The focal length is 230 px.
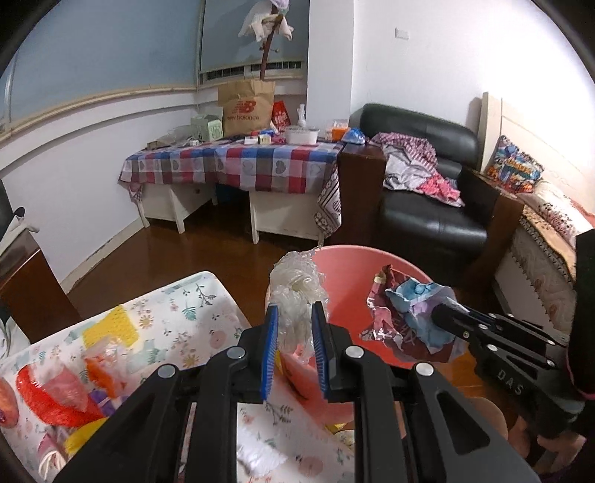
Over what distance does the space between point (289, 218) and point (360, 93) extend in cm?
98.6

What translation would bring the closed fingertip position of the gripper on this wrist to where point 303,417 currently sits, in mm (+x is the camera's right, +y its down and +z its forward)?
(7, 114, 37)

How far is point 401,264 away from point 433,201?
31.91 inches

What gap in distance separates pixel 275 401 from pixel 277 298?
0.382ft

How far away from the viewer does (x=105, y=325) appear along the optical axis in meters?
0.205

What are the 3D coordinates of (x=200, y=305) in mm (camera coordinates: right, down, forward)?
(-124, 69, 274)

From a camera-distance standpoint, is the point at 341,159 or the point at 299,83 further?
the point at 299,83

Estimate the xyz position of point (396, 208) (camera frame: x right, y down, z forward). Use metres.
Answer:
(0.411, -0.179, 0.859)

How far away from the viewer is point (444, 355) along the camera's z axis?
14.5 centimetres

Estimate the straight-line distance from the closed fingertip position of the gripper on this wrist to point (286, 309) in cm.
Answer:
1.0

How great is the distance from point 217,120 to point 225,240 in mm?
726

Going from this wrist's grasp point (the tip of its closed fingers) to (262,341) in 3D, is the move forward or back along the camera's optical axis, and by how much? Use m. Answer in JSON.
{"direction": "back", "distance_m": 0.043}

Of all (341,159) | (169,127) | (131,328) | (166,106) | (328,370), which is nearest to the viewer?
(328,370)

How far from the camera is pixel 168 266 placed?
107.8cm

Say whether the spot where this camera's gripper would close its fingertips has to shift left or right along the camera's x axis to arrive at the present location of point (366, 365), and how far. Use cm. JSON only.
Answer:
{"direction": "right", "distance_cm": 2.5}

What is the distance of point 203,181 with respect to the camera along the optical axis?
1.059 meters

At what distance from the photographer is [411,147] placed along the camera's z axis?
1.027 metres

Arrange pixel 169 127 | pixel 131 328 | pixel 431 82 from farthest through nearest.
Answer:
pixel 169 127 → pixel 431 82 → pixel 131 328

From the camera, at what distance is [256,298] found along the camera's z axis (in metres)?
0.947

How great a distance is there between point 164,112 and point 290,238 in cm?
135.5

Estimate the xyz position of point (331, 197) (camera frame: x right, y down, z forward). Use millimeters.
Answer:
(140, -218, 892)

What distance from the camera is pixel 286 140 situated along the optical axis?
3.438 feet

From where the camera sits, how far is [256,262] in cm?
113.2

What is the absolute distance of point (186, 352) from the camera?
0.731 feet

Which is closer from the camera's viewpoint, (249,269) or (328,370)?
(328,370)

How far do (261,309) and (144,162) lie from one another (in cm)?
108.1

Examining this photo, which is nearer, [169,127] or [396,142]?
[396,142]
